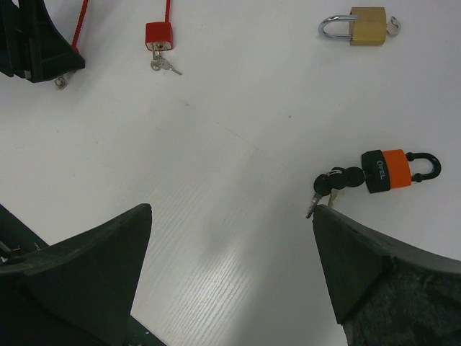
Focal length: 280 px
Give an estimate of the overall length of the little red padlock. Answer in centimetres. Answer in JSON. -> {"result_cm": 8.6}
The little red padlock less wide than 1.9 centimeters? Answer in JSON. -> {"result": false}
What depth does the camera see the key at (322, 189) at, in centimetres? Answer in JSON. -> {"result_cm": 31.7}
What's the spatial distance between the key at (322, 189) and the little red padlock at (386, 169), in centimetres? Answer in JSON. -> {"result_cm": 6.9}
